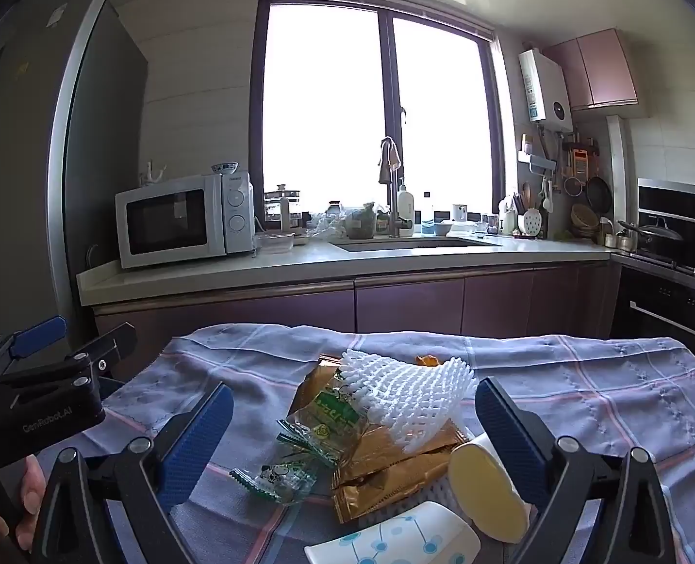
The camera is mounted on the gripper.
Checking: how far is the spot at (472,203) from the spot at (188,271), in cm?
The Euclidean distance from the spot at (472,203) to the spot at (188,271) measures 152.9 cm.

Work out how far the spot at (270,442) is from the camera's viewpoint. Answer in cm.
The spot at (270,442) appears at a camera distance of 24.3 cm.

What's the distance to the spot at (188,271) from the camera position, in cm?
The depth at the spot at (188,271) is 67.3 cm.

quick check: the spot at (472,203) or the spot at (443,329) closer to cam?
Between the spot at (472,203) and the spot at (443,329), the one closer to the camera is the spot at (443,329).

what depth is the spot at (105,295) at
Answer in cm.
From the look of it, the spot at (105,295) is 57.4 cm from the camera.

